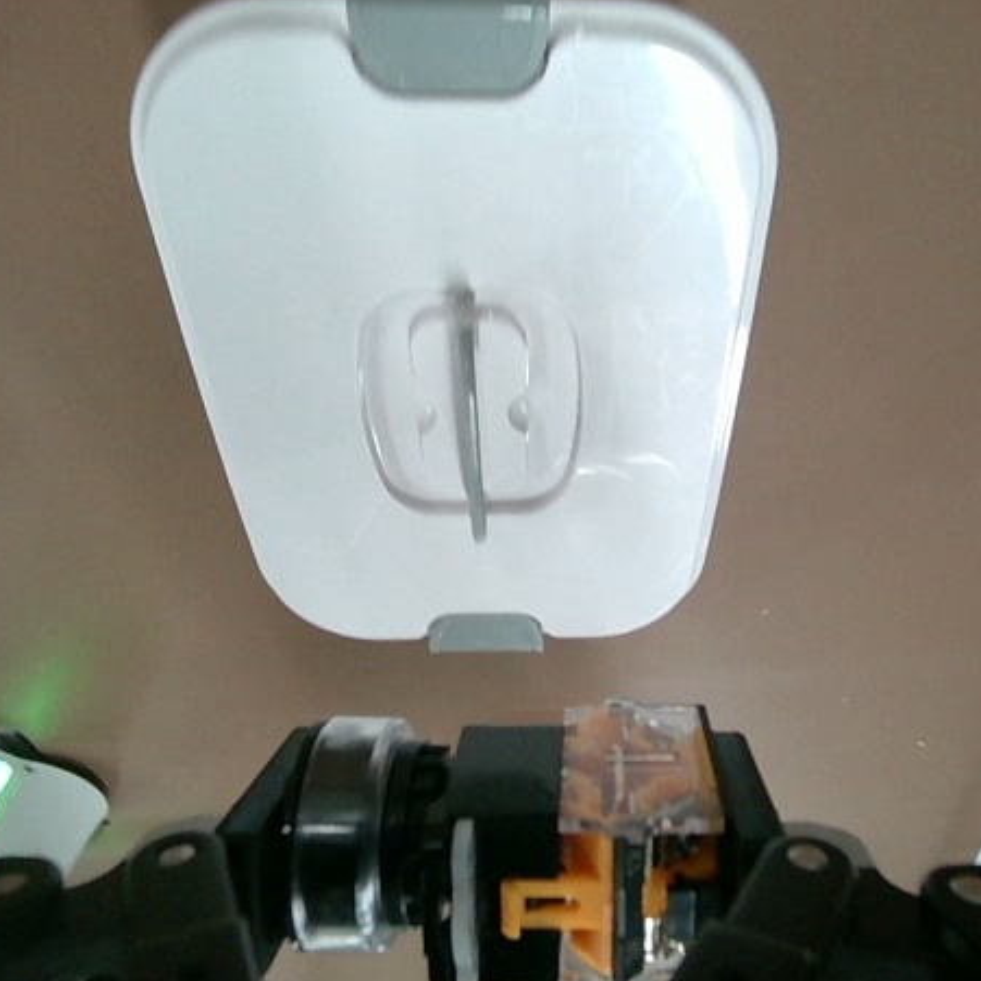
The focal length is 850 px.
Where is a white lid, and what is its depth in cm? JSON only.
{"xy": [349, 225], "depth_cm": 31.8}
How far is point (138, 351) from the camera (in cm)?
52.4
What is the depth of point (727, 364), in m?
0.365
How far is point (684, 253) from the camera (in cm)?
33.0
